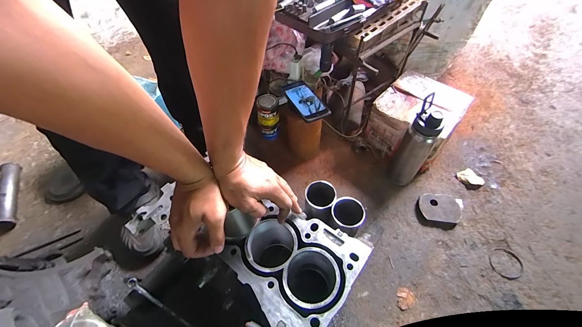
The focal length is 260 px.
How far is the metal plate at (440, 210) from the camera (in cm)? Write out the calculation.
Edges: (418, 203), (462, 208)
Real size ≈ 13.0 cm
Size in pixels = √((462 − 418)² + (208 − 203)²) = 44 px
Depth = focal length × real size / size in pixels = 260 × 13.0 / 44 = 76.8 cm
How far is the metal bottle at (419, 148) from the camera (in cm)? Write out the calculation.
Edges: (436, 110), (395, 183)
Real size ≈ 23.1 cm
Size in pixels = √((436 − 395)² + (183 − 110)²) = 84 px
Depth = focal length × real size / size in pixels = 260 × 23.1 / 84 = 71.5 cm
